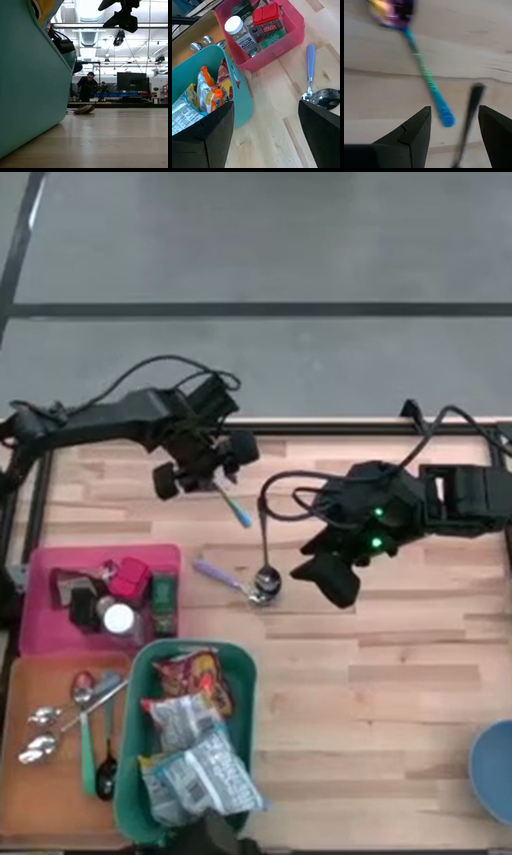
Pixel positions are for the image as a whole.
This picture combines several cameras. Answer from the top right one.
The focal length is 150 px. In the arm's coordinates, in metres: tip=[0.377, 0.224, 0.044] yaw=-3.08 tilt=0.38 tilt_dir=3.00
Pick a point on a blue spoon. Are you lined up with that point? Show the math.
Blue spoon: at (427, 79)
Spot straight below the gripper: (431, 82)
Offset right in the image ~ -0.005 m
Offset up in the image ~ 0.003 m
Image right, in the arm's axes = (cos(yaw), sin(yaw)) = (cos(-3.08), sin(-3.08)) = (-0.998, -0.062)
Image up, in the arm's axes = (-sin(yaw), cos(yaw)) = (0.062, -0.998)
Move = offset right * image right + offset up * image up = -0.005 * (-0.998, -0.062) + 0.003 * (0.062, -0.998) = (0.005, -0.003) m
Target = tip + move = (0.377, 0.224) + (0.005, -0.003) = (0.382, 0.221) m
Distance to move = sqrt(0.005**2 + (-0.003)**2) = 0.006 m
Lined up (within 0.02 m)? 0.006 < 0.02, so yes
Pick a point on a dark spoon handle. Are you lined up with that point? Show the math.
Dark spoon handle: at (472, 111)
Spot straight below the gripper: (431, 82)
Offset right in the image ~ 0.054 m
Offset up in the image ~ -0.049 m
Image right, in the arm's axes = (cos(yaw), sin(yaw)) = (cos(-3.08), sin(-3.08)) = (-0.998, -0.062)
Image up, in the arm's axes = (-sin(yaw), cos(yaw)) = (0.062, -0.998)
Move = offset right * image right + offset up * image up = 0.054 * (-0.998, -0.062) + (-0.049) * (0.062, -0.998) = (-0.057, 0.046) m
Target = tip + move = (0.377, 0.224) + (-0.057, 0.046) = (0.320, 0.270) m
Distance to move = sqrt((-0.057)**2 + 0.046**2) = 0.073 m
Lined up (within 0.02 m)? 0.073 >= 0.02, so no
